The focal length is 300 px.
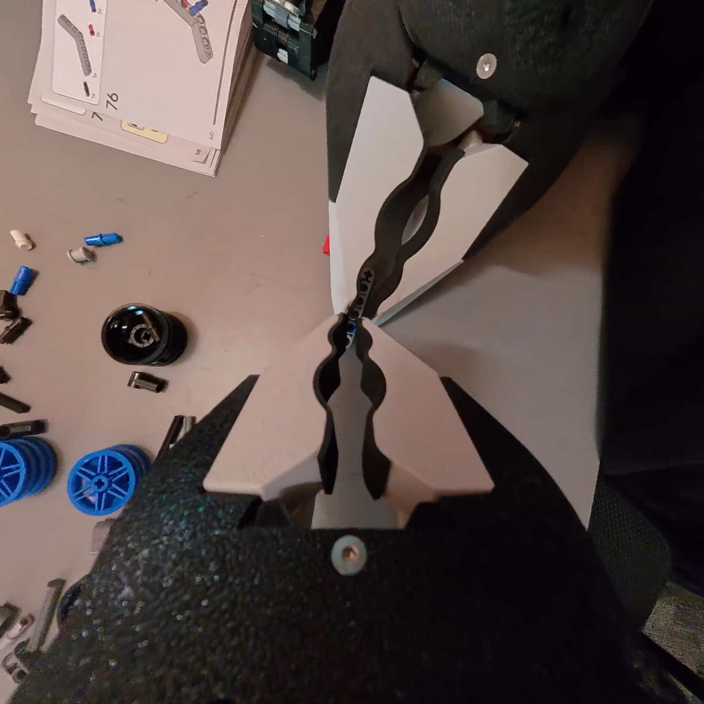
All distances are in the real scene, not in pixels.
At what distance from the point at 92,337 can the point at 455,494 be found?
0.196 m

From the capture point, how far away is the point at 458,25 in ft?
0.286

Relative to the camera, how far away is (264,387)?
92mm

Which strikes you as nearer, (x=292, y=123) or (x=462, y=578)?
(x=462, y=578)

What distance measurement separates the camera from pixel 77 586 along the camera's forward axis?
0.444 ft

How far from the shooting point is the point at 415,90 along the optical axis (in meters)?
0.102

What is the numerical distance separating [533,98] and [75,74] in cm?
23.6

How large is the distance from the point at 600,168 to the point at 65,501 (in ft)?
1.207

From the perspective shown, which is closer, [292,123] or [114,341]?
[114,341]

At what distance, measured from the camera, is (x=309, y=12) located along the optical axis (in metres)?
0.149

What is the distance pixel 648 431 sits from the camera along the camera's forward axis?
0.494 feet

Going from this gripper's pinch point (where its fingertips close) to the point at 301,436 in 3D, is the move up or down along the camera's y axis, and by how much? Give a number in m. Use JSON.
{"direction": "down", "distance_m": 0.036}

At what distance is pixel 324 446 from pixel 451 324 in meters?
0.128

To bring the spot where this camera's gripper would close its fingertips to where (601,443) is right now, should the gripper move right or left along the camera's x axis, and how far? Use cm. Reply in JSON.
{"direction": "right", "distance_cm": 14.8}

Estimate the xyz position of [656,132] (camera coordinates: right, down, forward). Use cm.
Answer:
(17.7, -12.8, 17.2)

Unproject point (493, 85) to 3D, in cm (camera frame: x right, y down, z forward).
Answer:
(4.5, -8.5, 9.5)

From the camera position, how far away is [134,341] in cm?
15.0

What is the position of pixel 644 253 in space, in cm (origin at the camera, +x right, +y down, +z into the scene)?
(16.2, -5.5, 16.4)

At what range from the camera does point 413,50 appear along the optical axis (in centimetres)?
9.4

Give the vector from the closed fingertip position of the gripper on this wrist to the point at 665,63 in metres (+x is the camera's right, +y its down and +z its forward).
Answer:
(0.174, -0.146, 0.011)

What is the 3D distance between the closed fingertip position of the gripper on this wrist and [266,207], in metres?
0.090

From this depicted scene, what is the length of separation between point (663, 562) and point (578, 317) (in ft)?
0.633

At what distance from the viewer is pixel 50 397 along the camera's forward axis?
158 mm

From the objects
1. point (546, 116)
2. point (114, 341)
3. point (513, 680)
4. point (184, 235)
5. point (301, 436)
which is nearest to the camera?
point (513, 680)

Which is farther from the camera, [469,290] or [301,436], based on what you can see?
[469,290]

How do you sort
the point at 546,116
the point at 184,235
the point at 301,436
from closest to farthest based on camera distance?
1. the point at 301,436
2. the point at 546,116
3. the point at 184,235

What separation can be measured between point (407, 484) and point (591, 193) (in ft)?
0.746
